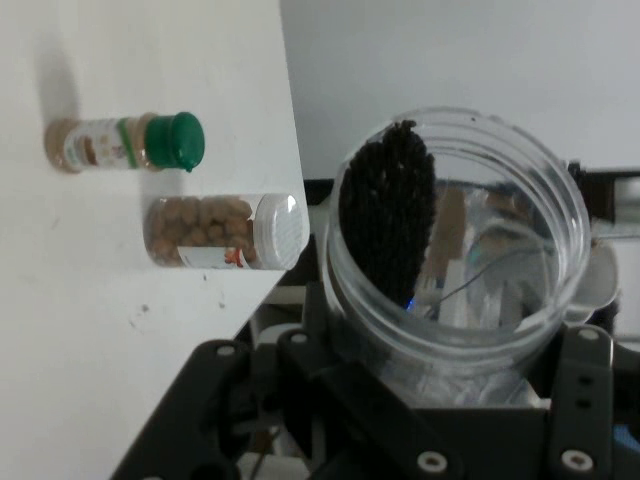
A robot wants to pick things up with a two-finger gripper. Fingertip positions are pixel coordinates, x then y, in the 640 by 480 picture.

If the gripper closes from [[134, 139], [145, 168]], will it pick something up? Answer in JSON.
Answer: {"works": false, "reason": "too_narrow"}

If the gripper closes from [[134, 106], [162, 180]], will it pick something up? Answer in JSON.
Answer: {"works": true}

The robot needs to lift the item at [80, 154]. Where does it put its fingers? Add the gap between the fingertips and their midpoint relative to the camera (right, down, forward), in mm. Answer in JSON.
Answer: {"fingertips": [[145, 96], [156, 189]], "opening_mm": 60, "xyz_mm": [-111, -62, 397]}

